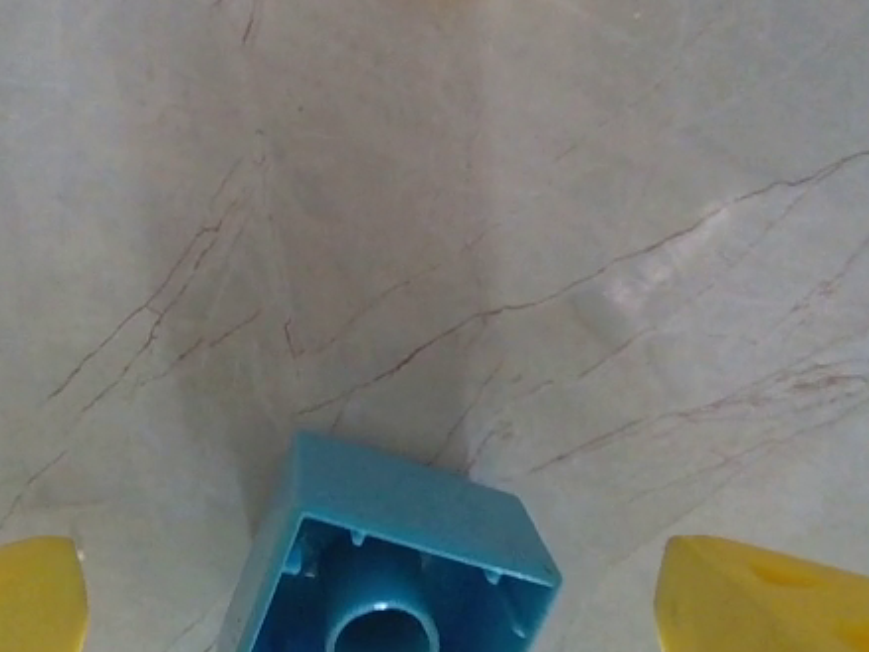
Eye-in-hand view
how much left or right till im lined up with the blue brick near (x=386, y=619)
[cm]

Right 0.2 cm

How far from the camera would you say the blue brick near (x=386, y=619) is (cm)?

9.4 cm

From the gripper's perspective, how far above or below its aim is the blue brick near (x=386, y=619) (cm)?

Down 0.5 cm

